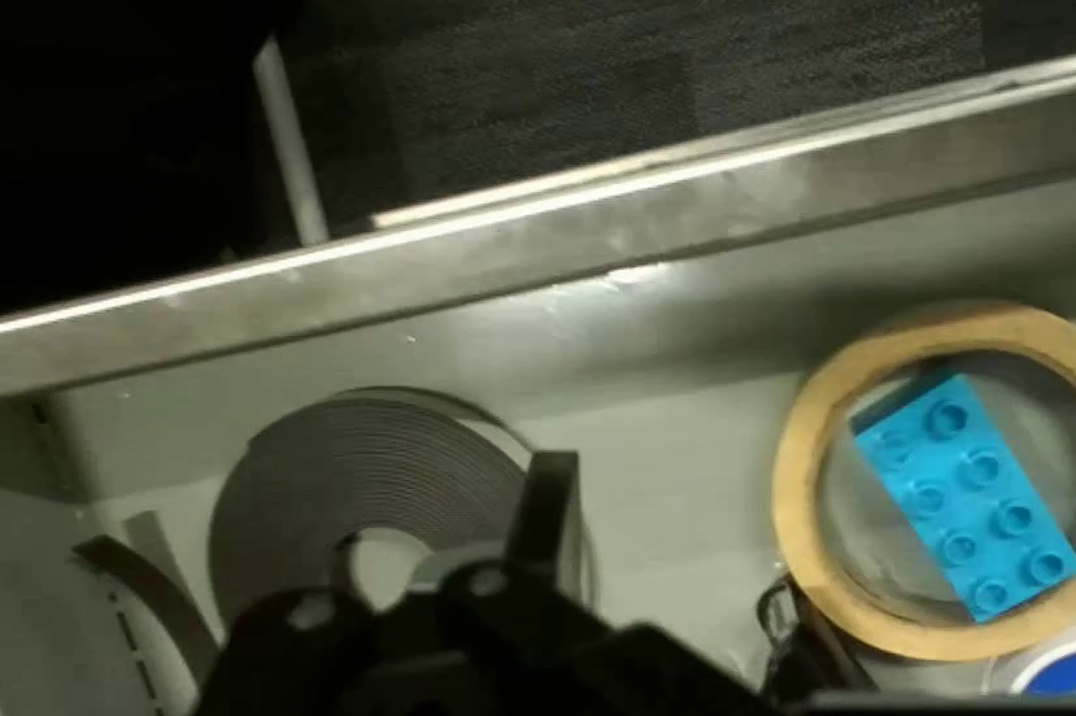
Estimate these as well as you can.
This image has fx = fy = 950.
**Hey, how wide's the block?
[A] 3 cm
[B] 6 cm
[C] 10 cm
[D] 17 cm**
A

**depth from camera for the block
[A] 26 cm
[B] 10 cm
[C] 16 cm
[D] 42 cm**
A

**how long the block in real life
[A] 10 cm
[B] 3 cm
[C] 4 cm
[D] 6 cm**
D

